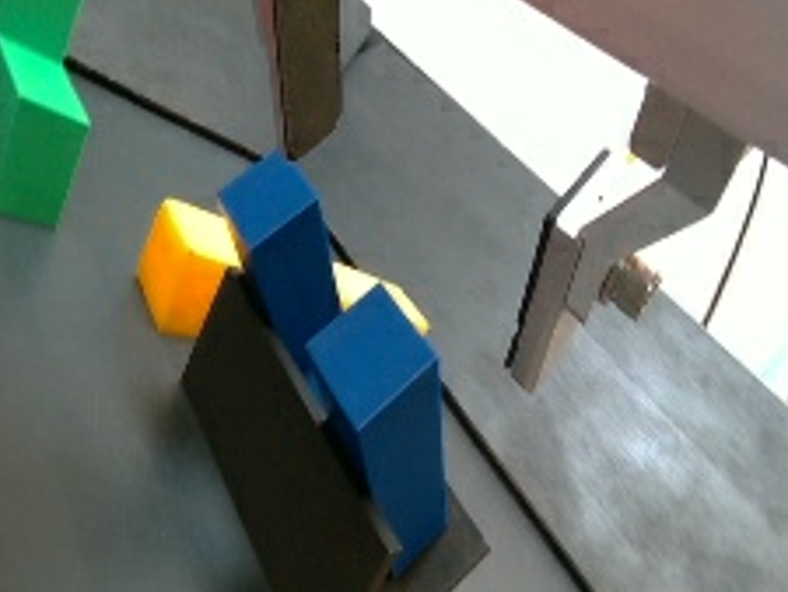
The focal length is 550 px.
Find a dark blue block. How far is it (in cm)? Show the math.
Position in the image: (278, 225)
Endpoints: (251, 275), (326, 248)
Span in pixels = √((326 - 251)² + (275 - 248)²) = 80 px
Real span ≈ 3.1 cm
Distance from the camera = focal length · real span / span in pixels = 550 · 3.1 / 80 = 21.3 cm
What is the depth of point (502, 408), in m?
0.42
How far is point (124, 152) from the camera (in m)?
0.38
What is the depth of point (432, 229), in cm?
51.6
